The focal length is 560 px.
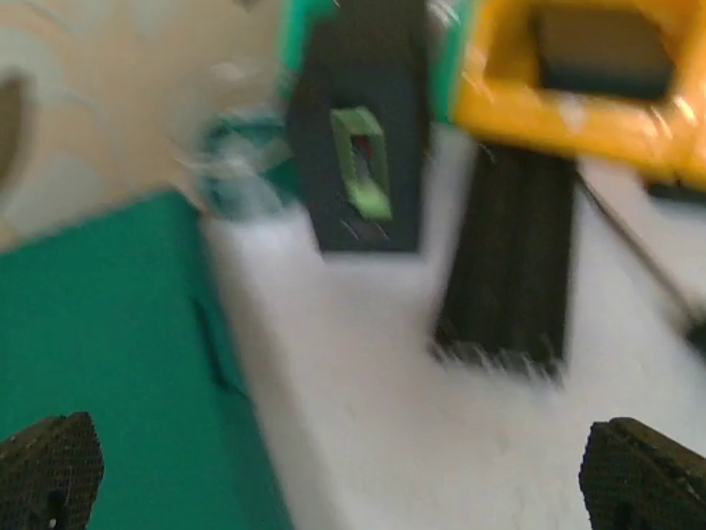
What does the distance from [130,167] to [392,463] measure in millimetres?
277

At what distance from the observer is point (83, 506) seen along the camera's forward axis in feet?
0.297

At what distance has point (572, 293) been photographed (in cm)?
28.7

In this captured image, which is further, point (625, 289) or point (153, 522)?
point (625, 289)

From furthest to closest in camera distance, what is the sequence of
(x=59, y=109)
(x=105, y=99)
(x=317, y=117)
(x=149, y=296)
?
1. (x=105, y=99)
2. (x=59, y=109)
3. (x=149, y=296)
4. (x=317, y=117)

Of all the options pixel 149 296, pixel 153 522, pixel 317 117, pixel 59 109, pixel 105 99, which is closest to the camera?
pixel 153 522

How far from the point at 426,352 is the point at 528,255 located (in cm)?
7.1

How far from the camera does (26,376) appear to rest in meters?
0.262

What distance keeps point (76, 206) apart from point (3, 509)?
1.073 feet

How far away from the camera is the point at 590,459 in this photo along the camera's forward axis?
94mm

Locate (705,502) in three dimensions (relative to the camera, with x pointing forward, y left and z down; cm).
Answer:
(6.6, -4.1, 2.8)

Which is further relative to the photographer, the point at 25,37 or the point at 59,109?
the point at 59,109

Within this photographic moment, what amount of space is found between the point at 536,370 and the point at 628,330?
5.6 cm

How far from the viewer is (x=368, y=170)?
26.9 centimetres

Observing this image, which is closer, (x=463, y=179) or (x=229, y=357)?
(x=229, y=357)

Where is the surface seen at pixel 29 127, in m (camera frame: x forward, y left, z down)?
(0.318, 0.189, -0.080)

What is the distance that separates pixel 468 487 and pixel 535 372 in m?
0.060

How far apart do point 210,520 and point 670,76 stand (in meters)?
0.323

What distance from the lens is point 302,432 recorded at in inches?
10.47

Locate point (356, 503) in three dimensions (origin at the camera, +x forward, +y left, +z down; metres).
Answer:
(0.244, -0.001, 0.104)

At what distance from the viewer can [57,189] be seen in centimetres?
34.6

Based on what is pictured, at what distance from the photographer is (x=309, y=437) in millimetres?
264

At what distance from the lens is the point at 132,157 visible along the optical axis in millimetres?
393
